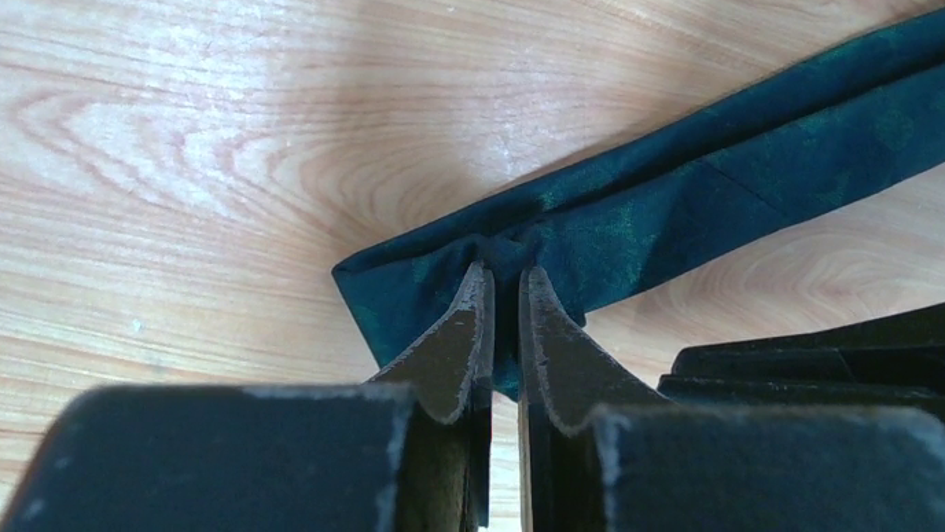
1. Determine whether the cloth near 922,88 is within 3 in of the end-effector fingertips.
No.
